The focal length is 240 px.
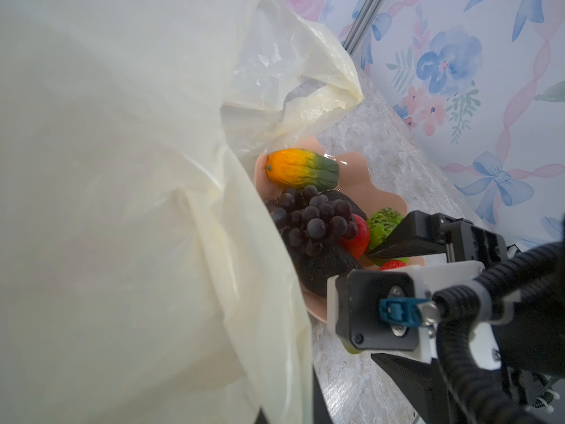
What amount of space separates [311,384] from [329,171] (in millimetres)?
281

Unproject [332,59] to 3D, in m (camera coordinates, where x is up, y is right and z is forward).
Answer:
(0.139, 0.049, 0.230)

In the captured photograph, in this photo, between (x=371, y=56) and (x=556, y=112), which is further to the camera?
(x=371, y=56)

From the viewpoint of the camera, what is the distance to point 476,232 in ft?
0.47

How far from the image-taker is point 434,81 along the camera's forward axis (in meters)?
0.64

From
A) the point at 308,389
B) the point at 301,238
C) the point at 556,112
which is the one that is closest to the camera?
the point at 308,389

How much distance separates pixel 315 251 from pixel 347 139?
346 millimetres

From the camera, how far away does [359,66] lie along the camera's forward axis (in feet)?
2.38

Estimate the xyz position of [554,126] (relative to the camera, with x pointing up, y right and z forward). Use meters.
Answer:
(0.171, 0.585, 0.476)

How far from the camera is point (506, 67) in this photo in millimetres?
515

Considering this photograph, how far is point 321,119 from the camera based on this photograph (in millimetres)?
286

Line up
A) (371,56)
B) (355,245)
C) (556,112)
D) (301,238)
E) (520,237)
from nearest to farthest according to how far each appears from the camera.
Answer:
(301,238) → (355,245) → (556,112) → (520,237) → (371,56)

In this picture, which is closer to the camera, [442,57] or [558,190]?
[558,190]

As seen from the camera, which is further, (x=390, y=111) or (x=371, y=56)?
(x=371, y=56)

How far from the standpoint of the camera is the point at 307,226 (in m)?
0.22

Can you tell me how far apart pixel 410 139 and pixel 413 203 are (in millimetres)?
223

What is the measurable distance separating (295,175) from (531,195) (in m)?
0.63

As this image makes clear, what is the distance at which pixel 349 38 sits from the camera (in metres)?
0.76

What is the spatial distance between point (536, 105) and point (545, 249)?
2.177 ft

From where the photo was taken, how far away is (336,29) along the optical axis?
712 millimetres

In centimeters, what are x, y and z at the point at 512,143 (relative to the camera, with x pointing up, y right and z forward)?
(15.3, 55.1, 53.6)

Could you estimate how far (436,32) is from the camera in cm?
61.1

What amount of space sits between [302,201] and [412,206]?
32.6 cm
